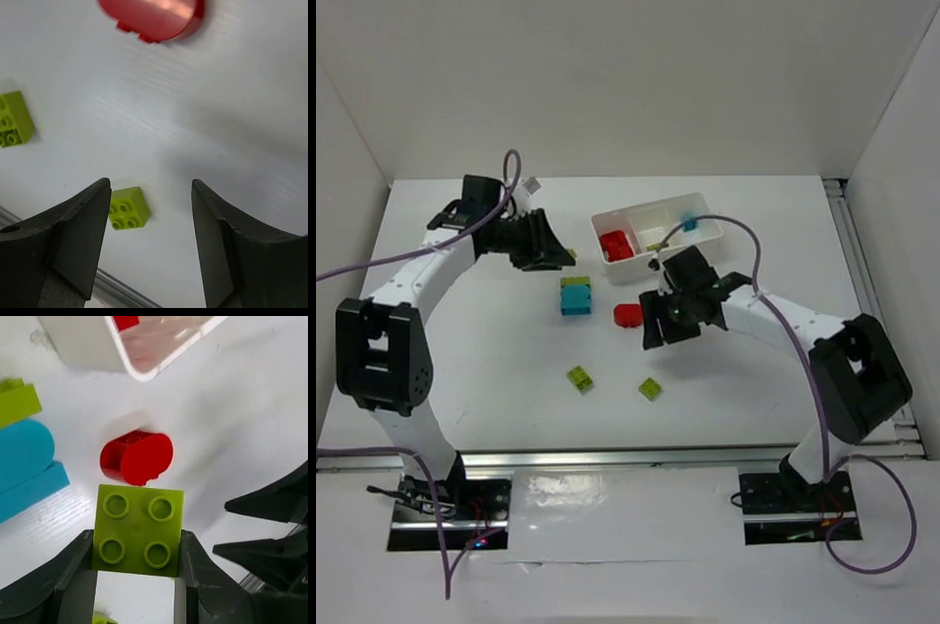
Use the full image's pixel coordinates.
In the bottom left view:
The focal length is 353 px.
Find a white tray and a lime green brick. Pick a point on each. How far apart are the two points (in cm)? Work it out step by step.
White tray: at (81, 346), depth ≈ 23.1 cm
Lime green brick: at (138, 529), depth ≈ 12.7 cm
Gap in the image plane ≈ 11.9 cm
Depth gap = 23.1 - 12.7 = 10.4 cm
Total distance = √(gap in the image plane² + depth gap²) = √(11.9² + 10.4²) = 15.8 cm
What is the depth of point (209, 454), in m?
0.418
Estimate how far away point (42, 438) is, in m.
0.242
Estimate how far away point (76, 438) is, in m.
0.295
